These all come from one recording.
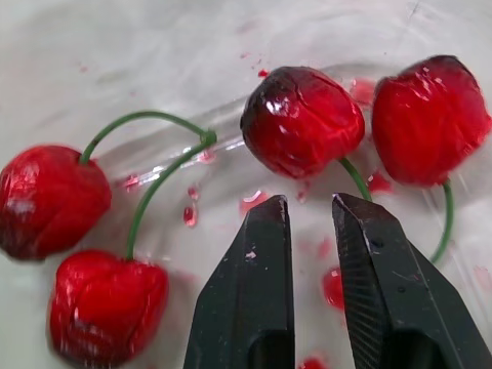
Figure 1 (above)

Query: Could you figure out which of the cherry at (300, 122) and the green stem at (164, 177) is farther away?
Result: the green stem
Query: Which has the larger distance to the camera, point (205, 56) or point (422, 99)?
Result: point (205, 56)
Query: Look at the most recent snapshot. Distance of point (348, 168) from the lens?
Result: 11.5 cm
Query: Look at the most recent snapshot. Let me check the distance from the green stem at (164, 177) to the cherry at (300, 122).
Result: 4.7 cm
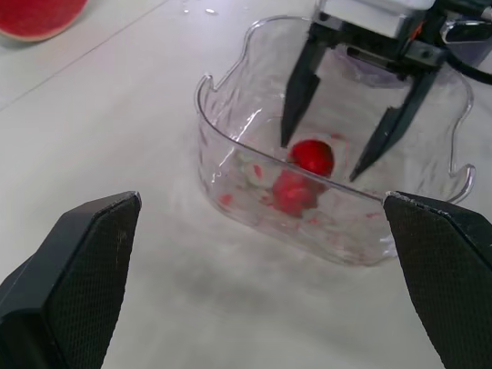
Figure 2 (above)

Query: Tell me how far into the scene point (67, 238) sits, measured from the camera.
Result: 6.7 cm
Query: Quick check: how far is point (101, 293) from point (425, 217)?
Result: 7.2 cm
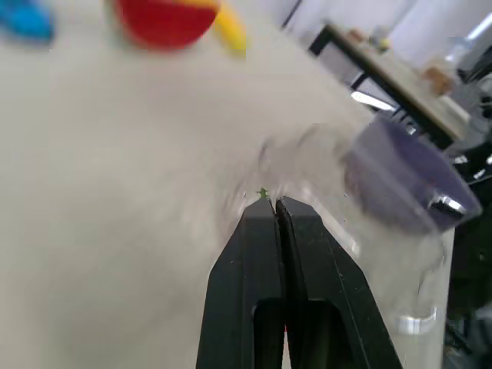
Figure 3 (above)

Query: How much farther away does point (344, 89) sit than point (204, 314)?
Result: 65.5 cm
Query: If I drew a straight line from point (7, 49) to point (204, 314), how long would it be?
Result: 30.3 cm
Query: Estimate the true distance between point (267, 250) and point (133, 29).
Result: 32.7 cm
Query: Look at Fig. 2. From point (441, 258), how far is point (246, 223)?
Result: 16.2 cm
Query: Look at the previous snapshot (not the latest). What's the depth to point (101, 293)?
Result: 7.1 cm
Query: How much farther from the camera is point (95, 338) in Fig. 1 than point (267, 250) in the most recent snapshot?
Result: 3.4 cm
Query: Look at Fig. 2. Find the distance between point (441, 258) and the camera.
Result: 7.6 cm
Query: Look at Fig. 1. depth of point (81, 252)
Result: 11.3 cm
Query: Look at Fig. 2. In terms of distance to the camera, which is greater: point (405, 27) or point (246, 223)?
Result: point (246, 223)
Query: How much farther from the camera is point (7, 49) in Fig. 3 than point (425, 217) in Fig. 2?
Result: 16.6 cm
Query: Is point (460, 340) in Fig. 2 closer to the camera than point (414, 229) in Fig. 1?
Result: yes
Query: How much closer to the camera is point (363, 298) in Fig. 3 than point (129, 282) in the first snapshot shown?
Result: 4.7 cm
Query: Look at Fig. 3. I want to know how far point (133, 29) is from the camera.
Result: 31.3 cm
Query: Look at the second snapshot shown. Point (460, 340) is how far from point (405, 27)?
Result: 12.7 cm
